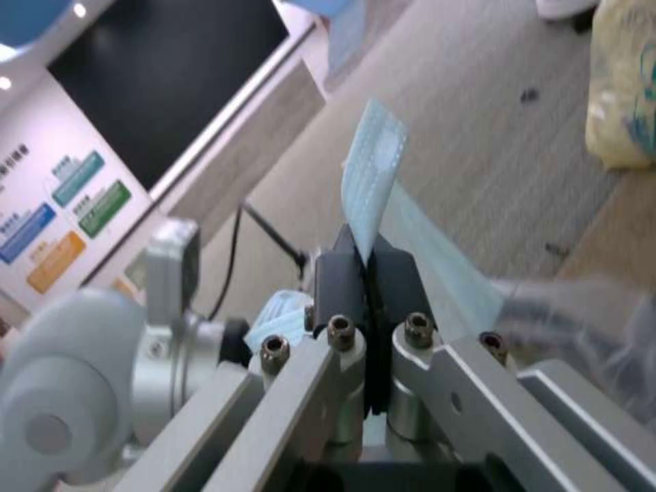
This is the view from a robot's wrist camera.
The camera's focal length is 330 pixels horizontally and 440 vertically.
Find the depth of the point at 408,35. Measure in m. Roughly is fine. 2.2 m
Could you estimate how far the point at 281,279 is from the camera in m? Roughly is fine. 1.3 m
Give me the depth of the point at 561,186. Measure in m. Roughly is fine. 0.8 m
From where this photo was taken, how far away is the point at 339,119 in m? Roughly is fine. 2.1 m
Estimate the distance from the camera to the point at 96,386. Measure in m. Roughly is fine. 0.2 m
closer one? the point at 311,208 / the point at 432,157 the point at 432,157
